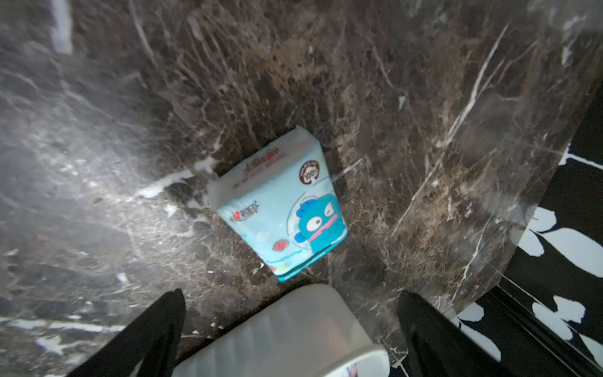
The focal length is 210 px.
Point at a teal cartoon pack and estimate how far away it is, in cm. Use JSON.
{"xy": [273, 198], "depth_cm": 9.1}
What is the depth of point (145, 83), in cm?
8.0
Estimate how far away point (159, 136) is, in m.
0.090
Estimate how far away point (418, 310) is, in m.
0.082
